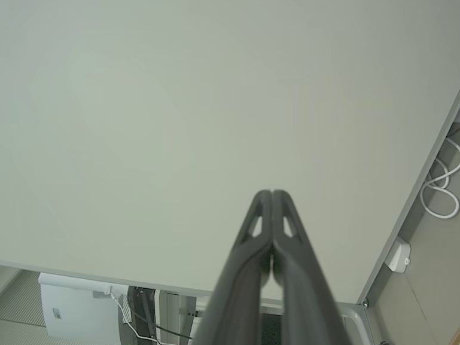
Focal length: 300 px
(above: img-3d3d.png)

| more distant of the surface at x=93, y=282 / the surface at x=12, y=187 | surface at x=93, y=282 |
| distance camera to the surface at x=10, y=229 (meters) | 0.917 |
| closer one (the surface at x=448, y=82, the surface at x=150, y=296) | surface at x=448, y=82 |
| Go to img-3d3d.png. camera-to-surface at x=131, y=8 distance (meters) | 0.602 |
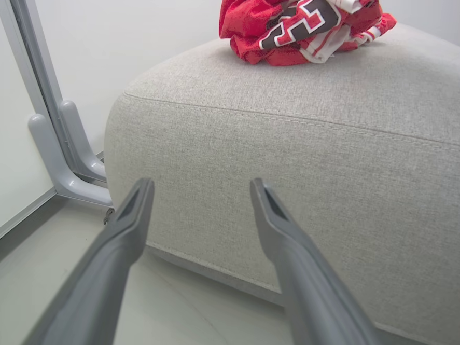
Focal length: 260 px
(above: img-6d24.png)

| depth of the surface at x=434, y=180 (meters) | 0.207 |
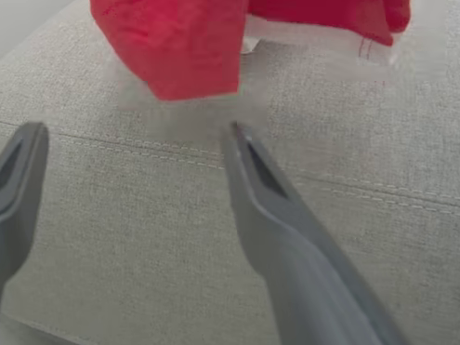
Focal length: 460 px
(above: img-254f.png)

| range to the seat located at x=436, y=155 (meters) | 0.283 |
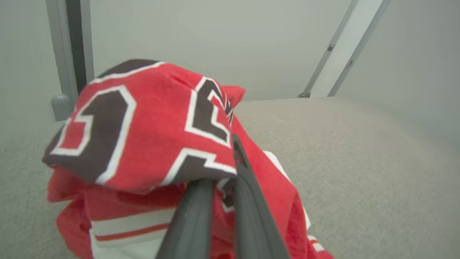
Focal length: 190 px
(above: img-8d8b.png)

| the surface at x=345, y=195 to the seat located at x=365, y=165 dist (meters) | 0.098 |
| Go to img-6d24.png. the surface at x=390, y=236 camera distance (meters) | 0.230 |
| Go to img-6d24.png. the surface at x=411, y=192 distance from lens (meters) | 0.212 |
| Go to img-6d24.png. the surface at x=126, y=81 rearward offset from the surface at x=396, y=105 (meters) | 0.460 |
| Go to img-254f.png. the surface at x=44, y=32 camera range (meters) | 0.421 |
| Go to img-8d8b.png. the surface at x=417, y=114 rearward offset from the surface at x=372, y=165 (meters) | 0.398 |
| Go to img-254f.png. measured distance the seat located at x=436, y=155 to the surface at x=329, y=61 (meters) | 0.097 |
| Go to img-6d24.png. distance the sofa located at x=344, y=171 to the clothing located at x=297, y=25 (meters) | 0.149 |
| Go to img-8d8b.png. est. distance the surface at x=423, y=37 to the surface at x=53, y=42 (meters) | 1.118 |
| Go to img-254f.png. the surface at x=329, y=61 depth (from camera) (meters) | 0.334 |
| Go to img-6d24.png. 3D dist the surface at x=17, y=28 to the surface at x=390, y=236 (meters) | 0.613 |
